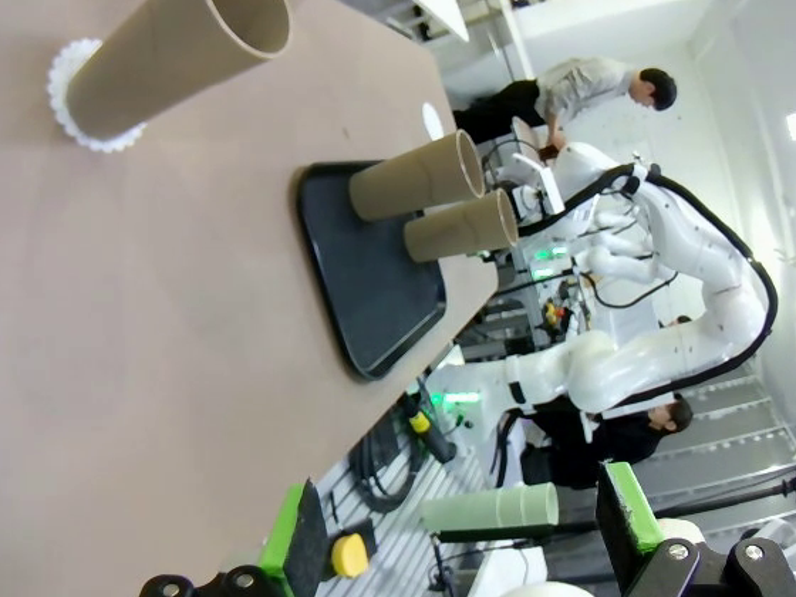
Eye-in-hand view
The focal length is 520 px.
A grasp on the cup at (439, 172) requires a jaw opening of about 0.07 meters.
